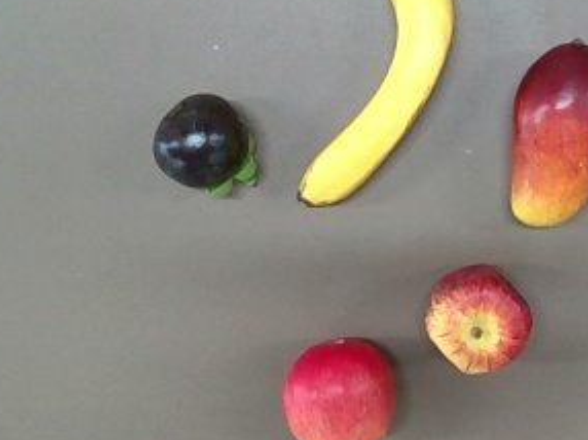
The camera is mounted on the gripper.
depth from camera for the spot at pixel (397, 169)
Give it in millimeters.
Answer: ~551mm
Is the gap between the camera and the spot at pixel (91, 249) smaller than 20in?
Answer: No
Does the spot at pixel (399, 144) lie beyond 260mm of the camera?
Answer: Yes
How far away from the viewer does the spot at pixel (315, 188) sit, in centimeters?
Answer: ~53.5cm
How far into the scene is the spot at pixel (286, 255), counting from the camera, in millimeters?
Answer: ~579mm
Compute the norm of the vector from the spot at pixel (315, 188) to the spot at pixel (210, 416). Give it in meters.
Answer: ~0.201m
